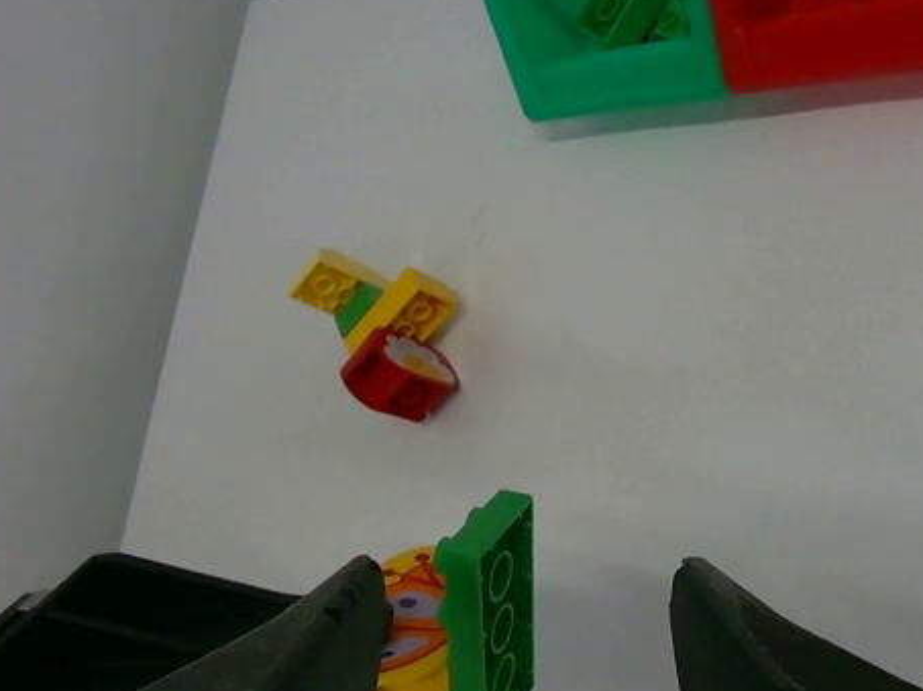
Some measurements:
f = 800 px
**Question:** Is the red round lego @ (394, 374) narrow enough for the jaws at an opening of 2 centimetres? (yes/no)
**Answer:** no

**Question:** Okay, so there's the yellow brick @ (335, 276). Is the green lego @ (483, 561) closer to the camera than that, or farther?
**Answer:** closer

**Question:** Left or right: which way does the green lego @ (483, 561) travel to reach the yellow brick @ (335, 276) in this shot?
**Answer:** left

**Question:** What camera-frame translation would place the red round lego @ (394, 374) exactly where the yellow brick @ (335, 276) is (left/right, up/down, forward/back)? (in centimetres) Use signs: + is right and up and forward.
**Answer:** [-4.1, 6.1, 3.1]

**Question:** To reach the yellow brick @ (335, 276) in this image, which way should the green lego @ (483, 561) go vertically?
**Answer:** up

